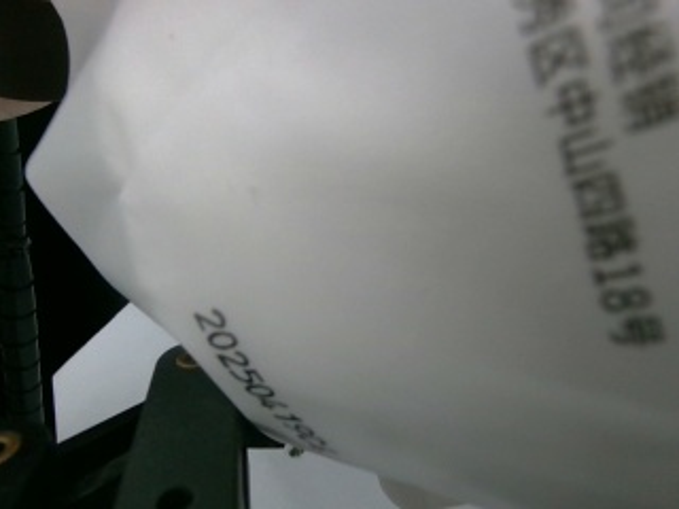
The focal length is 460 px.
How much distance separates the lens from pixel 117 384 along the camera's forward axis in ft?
1.05

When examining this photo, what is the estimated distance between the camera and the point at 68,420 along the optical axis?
323mm

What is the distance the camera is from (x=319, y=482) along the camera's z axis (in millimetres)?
181

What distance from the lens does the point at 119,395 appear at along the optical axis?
0.31 m

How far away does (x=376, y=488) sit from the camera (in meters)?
0.17
